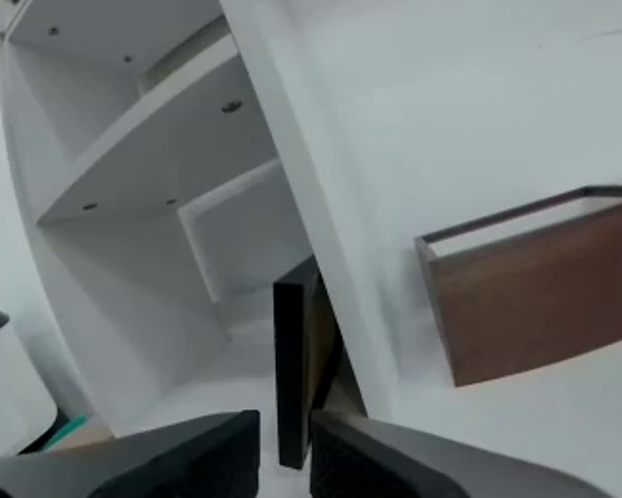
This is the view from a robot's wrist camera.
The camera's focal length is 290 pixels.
Prompt: Find a brown open box. Give the pixel, then the depth in m. If something is missing from the image, reply 'unknown'.
Response: (552,280), 0.163 m

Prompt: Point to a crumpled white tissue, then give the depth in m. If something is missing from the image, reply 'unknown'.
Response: unknown

Prompt: Please report the distance between the lens and pixel (546,211).
Response: Roughly 0.265 m.

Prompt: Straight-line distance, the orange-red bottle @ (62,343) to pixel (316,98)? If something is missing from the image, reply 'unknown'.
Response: unknown

